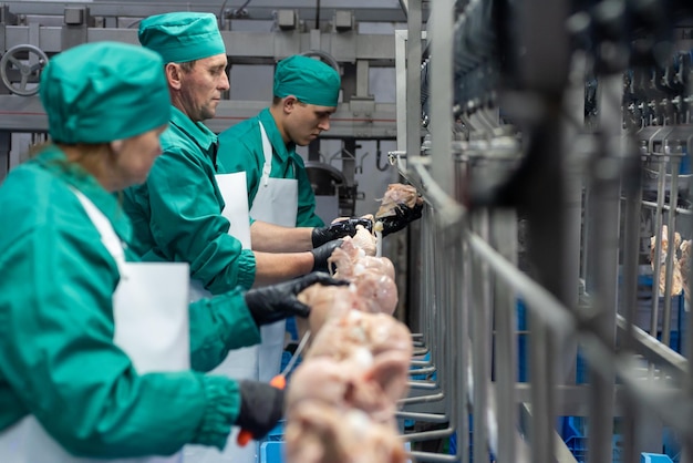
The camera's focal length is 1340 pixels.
Tell me how far it is between the raw chicken meat at <340, 388> and the black rubber glove at <283, 298>. I need it in m. Roughly is fine.
Answer:
0.6
Tell me how far it is between the worker in green uniform at <285, 166> and the green surgical cap at <104, 93>. I need it in m. Roughly is fine.
Answer:
2.5
Tell me how far it is between the spot at <254, 155> and the spot at <221, 395>. I need it in m. Roughly is fine.
Answer:
2.3
Tell me how far it is between the spot at <176, 211> and the spot at <516, 183>. I need it in m. Roughly is fine.
Answer:
1.7
